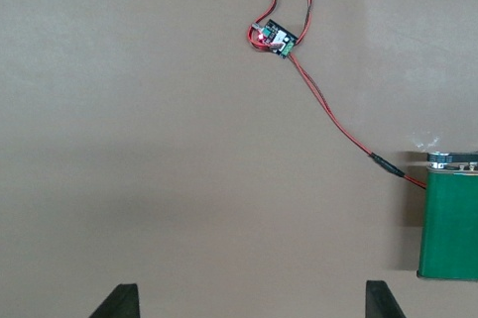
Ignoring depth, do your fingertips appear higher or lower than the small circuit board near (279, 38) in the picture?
lower
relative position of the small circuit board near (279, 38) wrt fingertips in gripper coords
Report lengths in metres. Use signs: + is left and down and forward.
[-0.010, -0.180, 0.394]
